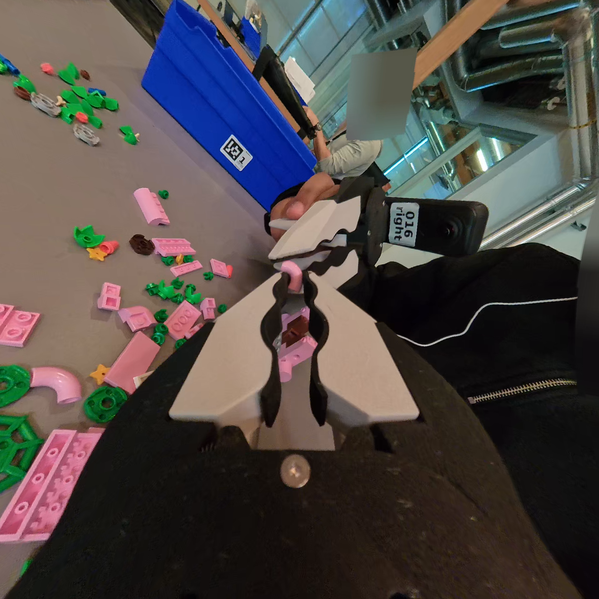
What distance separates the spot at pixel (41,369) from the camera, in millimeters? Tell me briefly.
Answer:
104 millimetres.
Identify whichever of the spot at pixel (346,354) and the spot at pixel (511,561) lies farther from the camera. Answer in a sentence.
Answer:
The spot at pixel (346,354) is farther.
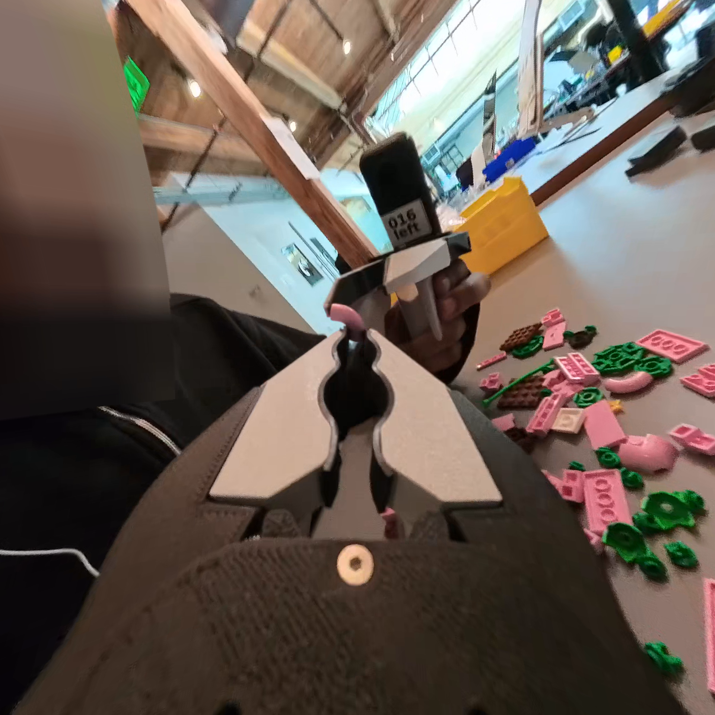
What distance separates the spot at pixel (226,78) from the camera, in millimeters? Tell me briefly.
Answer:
1738 millimetres.
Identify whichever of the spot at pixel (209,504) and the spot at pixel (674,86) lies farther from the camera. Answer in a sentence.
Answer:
The spot at pixel (674,86) is farther.
